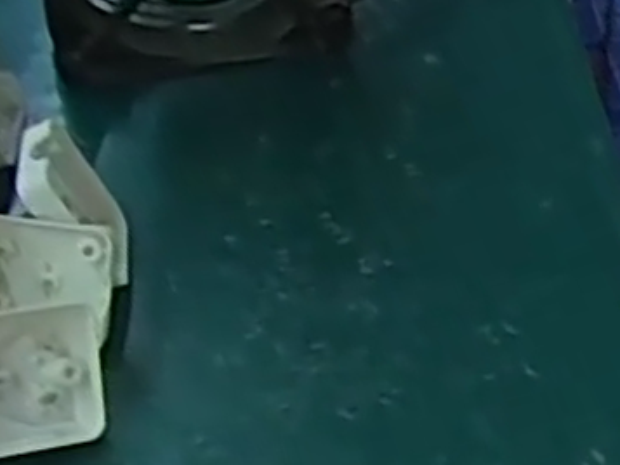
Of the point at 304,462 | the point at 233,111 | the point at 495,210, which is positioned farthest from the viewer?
the point at 233,111

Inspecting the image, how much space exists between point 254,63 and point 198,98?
0.088 ft

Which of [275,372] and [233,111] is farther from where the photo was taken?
[233,111]

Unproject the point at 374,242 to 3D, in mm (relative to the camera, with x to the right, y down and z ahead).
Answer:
(22, 3, 404)

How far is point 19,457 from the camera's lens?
32.4 centimetres

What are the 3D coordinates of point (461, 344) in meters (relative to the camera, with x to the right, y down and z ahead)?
(0.046, 0.034, 0.364)

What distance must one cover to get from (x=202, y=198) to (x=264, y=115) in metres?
0.057

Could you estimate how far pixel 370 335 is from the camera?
0.369 metres

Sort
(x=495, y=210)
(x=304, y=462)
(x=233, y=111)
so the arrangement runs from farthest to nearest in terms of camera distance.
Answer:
(x=233, y=111)
(x=495, y=210)
(x=304, y=462)

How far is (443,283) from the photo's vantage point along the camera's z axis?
385mm

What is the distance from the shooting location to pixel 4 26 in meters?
0.574

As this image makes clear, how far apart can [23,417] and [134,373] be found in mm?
39

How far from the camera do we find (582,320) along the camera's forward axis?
1.242 ft

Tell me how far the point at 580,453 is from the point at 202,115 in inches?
8.94

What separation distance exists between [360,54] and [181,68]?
0.249 ft

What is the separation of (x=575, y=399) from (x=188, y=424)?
112 millimetres

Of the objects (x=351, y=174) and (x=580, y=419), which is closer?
(x=580, y=419)

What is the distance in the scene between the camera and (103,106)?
0.489 m

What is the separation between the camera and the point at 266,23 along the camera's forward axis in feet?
1.645

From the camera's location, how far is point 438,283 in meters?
0.385

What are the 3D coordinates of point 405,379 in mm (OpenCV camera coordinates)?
(28, 43, 353)

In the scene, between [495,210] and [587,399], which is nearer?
[587,399]

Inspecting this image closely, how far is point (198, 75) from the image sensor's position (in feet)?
1.635
